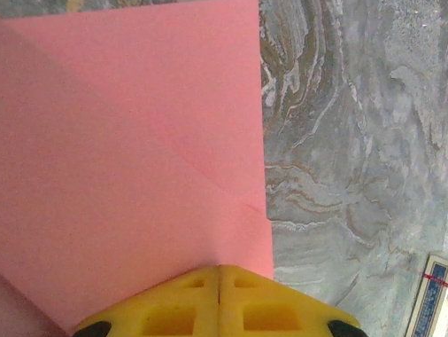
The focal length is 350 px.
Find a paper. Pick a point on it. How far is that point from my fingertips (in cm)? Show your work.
Where the fingertips would meet: at (216, 285), depth ≈ 9.3 cm
Paper: at (97, 176), depth ≈ 6.3 cm
Ahead = object depth − fingertip depth = 6.3 − 9.3 = -3.0 cm
Right of the fingertips ≈ -2.2 cm
Down from the fingertips ≈ -3.1 cm
Straight-line distance = √(ahead² + right² + down²) = √((-3.0)² + (-2.2)² + (-3.1)²) = 4.8 cm
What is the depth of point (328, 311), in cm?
6.6
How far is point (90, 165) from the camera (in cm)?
6.2
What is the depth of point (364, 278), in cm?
18.3
